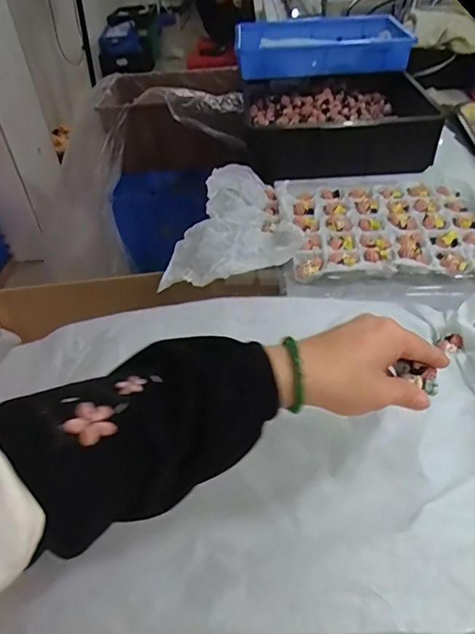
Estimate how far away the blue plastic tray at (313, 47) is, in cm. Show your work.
Opposite edges: (235, 52), (415, 41)
Physical size ≈ 41.1 cm
Size in pixels = √((415 − 235)² + (52 − 41)²) = 180 px
Focal length ≈ 460 px
Distance = focal length × physical size ÷ size in pixels = 460 × 41.1 ÷ 180 = 105.0 cm
